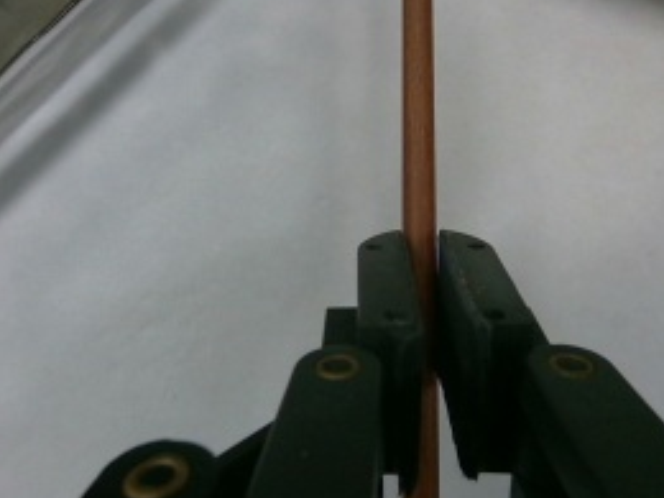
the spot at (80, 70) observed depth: 5.7 in
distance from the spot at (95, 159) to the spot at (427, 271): 3.7 in
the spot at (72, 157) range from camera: 5.6 in
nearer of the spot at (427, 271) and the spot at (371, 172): The spot at (427, 271)
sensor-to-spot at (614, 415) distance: 2.2 in
